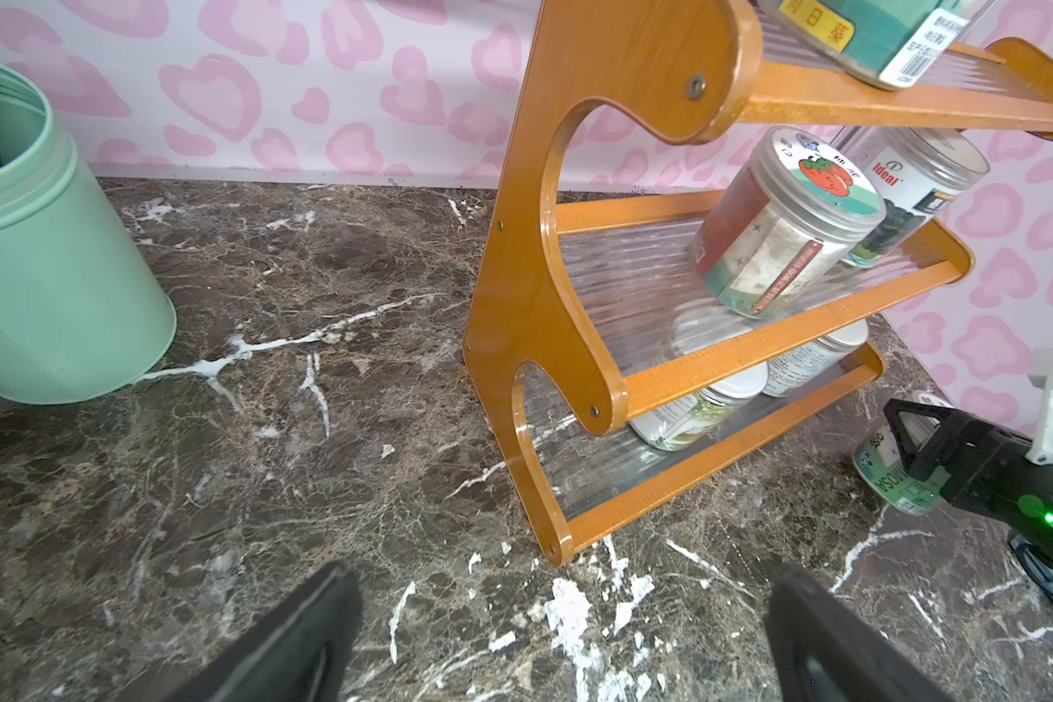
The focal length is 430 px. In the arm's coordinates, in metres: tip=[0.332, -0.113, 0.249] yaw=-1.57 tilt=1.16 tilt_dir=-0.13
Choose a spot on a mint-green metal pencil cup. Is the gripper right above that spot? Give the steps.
Mint-green metal pencil cup: pixel (68, 307)
Going straight down, the gripper lands at: (452, 664)
Gap right in the image ~ -0.243 m
Gap up in the image ~ 0.143 m
Image right, in the arm's axes = (cos(yaw), sin(yaw)) = (cos(-1.57), sin(-1.57)) = (0.001, -1.000)
Image up, in the arm's axes = (-sin(yaw), cos(yaw)) = (1.000, 0.001)
Move = gap right * image right + gap up * image up = -0.243 * (0.001, -1.000) + 0.143 * (1.000, 0.001) = (0.143, 0.243) m
Goal = tip + move = (0.332, -0.113) + (0.143, 0.243) = (0.475, 0.130) m
Length of the move = sqrt(0.143**2 + 0.243**2) = 0.282 m
Lined up (within 0.02 m)? 0.282 >= 0.02, so no
